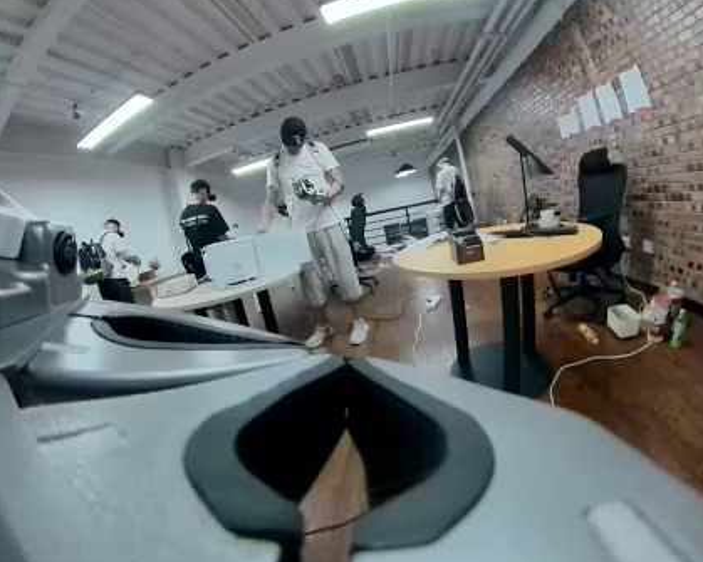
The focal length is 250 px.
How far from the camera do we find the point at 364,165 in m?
5.038

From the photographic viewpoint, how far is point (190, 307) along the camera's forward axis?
1.218m

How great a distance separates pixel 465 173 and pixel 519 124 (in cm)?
255.5

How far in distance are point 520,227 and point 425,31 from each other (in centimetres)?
273.0

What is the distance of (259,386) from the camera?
83mm

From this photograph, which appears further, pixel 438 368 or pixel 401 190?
pixel 401 190

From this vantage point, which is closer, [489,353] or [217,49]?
[489,353]

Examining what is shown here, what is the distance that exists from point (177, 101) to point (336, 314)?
317.8 centimetres

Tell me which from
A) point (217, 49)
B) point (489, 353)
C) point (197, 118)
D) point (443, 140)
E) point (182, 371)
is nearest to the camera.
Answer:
point (182, 371)

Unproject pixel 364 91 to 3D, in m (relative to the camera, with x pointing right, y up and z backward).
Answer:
(0.218, 2.860, -3.173)

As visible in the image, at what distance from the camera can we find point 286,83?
279.5 centimetres

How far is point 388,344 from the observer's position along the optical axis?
2.077 m

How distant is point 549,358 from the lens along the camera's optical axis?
1.323 metres

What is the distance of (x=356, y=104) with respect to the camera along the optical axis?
326.6 centimetres

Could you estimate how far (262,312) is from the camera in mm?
1734

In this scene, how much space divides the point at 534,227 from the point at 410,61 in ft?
10.559

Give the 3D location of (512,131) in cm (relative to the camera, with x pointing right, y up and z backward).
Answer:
(234.1, 203.5, -285.2)

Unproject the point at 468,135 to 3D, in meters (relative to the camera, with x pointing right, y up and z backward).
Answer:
(2.538, 3.005, -4.506)

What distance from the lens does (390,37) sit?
68.07 inches

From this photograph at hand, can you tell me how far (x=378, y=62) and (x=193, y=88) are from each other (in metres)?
2.461

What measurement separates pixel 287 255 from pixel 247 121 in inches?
136.58

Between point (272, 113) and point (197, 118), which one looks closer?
point (197, 118)

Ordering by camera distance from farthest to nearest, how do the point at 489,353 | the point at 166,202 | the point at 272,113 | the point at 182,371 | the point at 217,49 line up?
the point at 166,202 → the point at 272,113 → the point at 217,49 → the point at 489,353 → the point at 182,371
